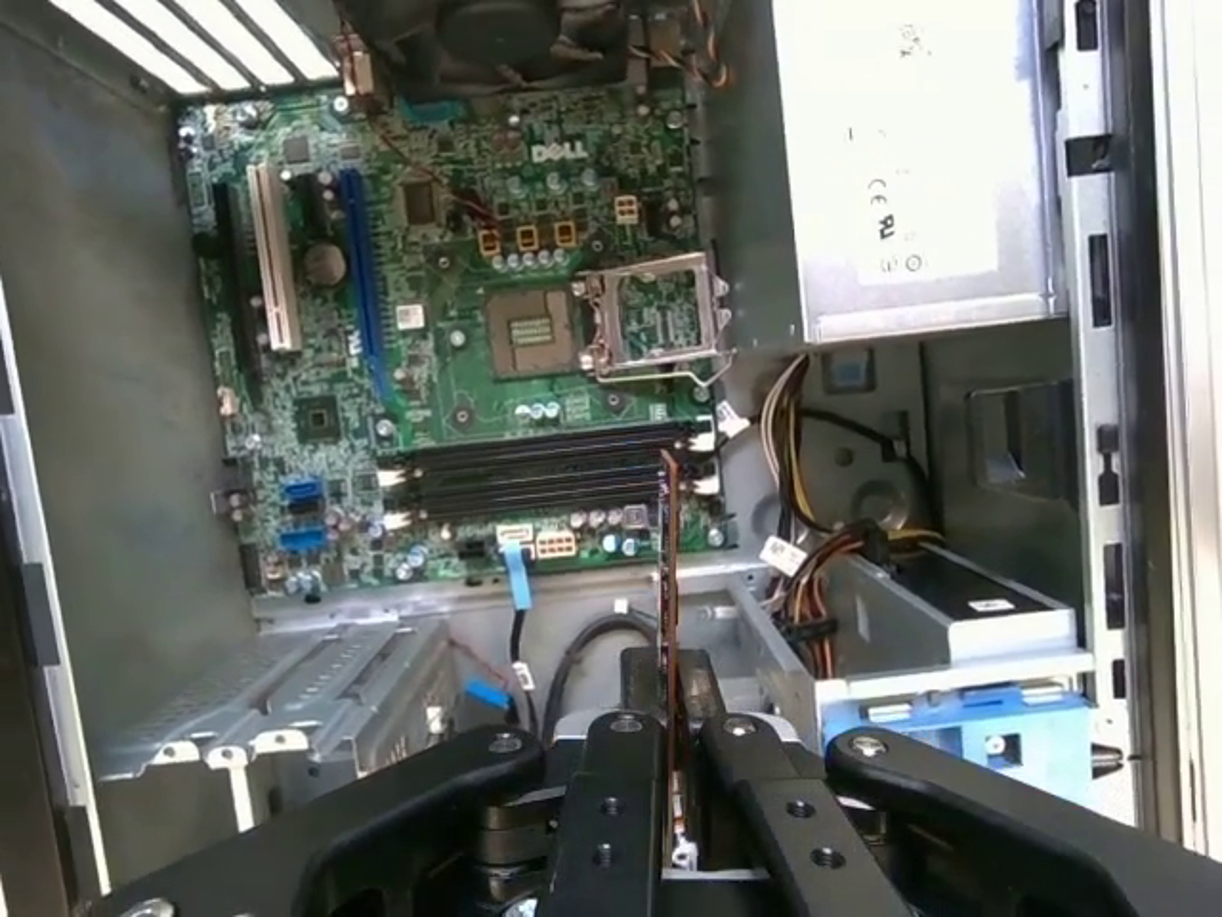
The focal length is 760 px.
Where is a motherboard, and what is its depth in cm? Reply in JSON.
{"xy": [464, 316], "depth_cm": 36.6}
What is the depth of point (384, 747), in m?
0.276
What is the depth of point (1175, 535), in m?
0.219
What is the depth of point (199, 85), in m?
0.344
